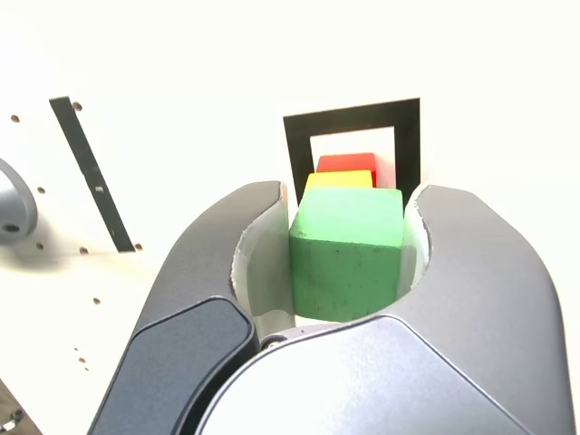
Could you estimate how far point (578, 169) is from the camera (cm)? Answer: 24.8 cm from the camera.
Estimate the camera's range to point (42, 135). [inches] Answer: It's about 12.0 in away.
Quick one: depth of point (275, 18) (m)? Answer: Roughly 0.235 m from the viewpoint.
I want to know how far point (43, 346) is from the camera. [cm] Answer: 45.0 cm.
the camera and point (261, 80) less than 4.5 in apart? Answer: No
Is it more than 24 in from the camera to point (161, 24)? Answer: No
